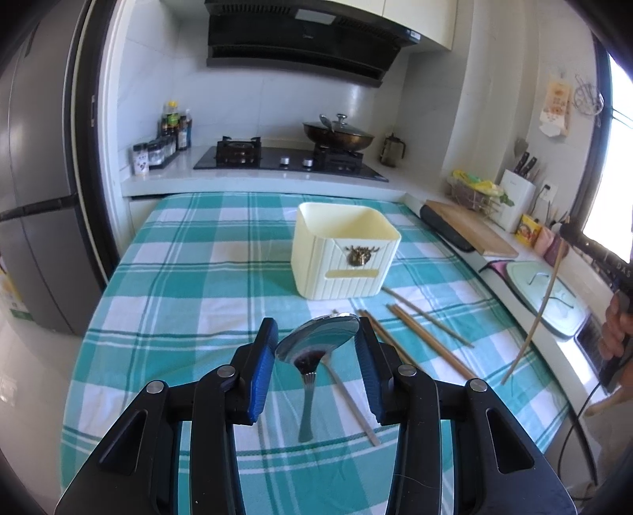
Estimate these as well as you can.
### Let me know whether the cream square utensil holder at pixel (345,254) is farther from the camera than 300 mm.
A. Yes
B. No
A

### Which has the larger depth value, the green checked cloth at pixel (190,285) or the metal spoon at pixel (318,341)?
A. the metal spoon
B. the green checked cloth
B

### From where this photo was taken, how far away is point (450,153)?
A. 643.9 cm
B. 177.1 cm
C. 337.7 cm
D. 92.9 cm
D

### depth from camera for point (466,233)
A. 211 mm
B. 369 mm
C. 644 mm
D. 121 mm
C

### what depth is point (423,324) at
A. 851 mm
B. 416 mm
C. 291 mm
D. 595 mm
B

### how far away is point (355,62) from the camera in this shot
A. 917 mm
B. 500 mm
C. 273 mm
A

